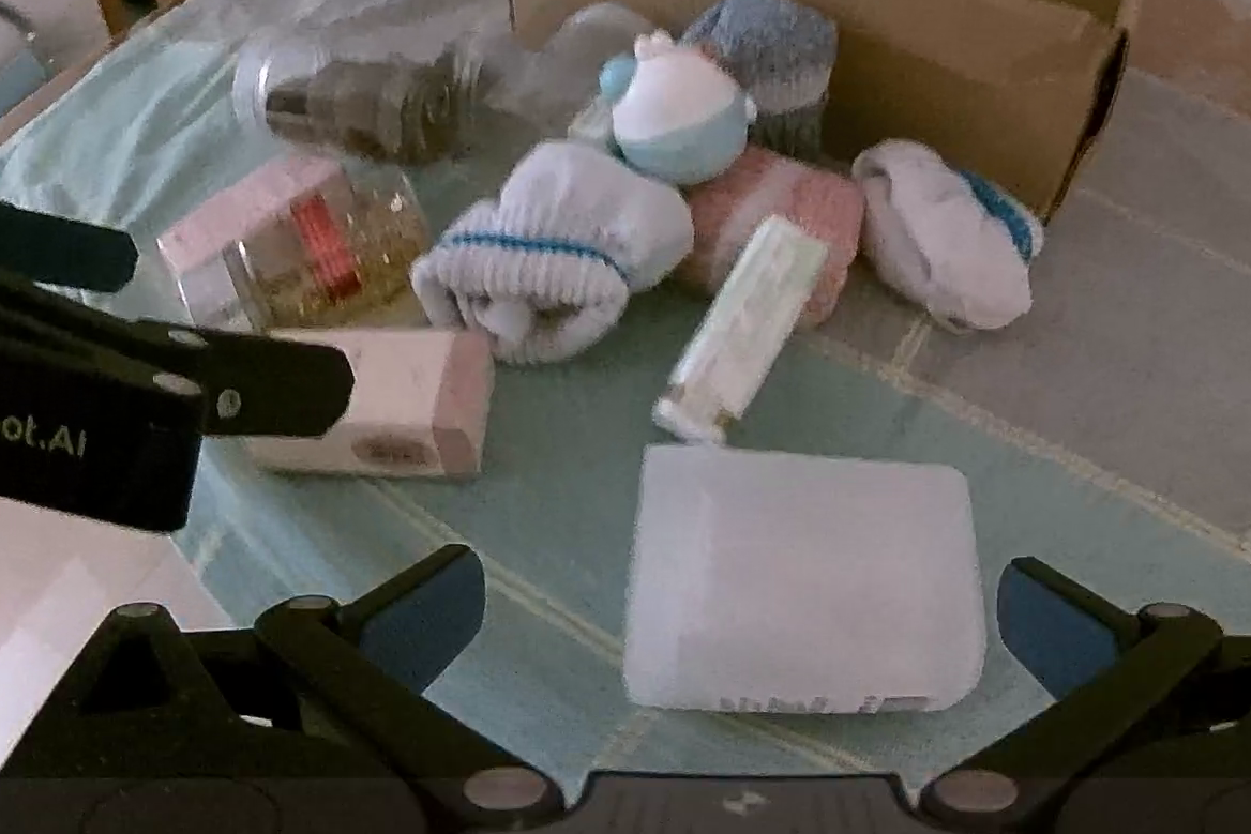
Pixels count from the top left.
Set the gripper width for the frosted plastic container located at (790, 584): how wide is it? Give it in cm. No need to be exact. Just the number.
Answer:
8
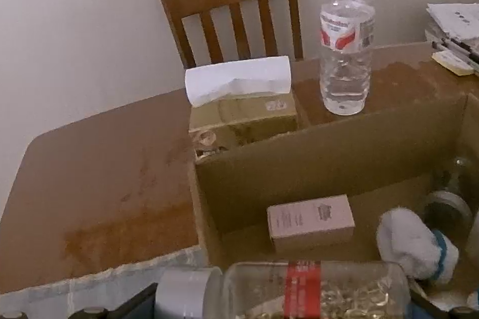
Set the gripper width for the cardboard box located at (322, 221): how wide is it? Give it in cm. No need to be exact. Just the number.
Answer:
4
